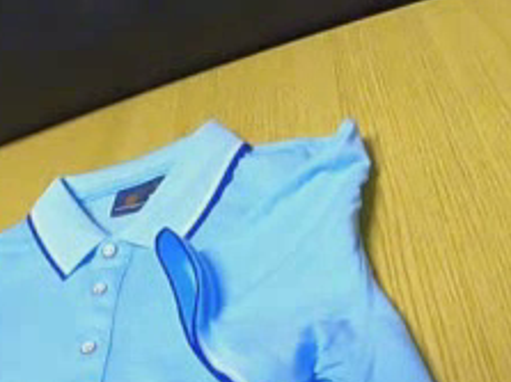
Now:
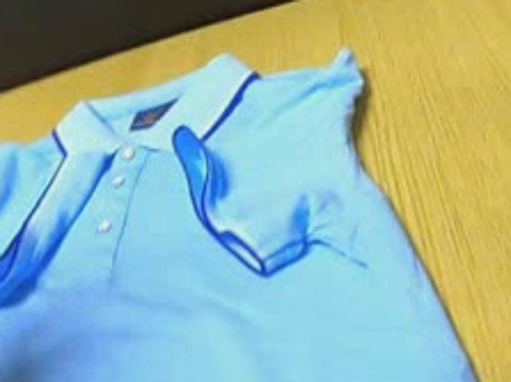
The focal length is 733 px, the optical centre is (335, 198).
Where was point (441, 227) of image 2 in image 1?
[468, 359]
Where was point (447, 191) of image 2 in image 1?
[473, 309]
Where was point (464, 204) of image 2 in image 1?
[493, 328]
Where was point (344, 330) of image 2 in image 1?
out of view
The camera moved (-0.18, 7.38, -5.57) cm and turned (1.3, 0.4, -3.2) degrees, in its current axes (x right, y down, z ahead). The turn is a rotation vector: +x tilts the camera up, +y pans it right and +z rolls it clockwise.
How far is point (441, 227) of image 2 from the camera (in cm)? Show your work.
Match in image 1: (468, 359)
Lens distortion: too large to triangulate
Estimated depth: about 36.6 cm
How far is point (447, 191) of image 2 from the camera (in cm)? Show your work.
Match in image 1: (473, 309)
Lens distortion: too large to triangulate
Estimated depth: about 38.8 cm
